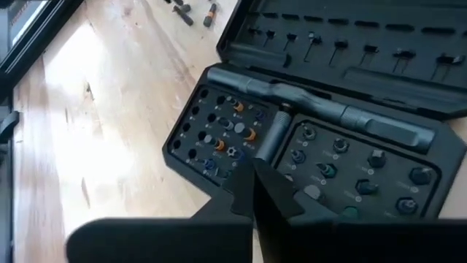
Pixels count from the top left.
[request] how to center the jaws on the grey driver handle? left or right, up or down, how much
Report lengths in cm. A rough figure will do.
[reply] To aim the arm at the grey driver handle, jog it 4 centimetres to the right and 2 centimetres up.
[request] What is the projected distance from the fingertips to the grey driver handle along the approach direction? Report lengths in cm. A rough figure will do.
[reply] Along where the gripper points, the separation between its tips and the grey driver handle is 3 centimetres.
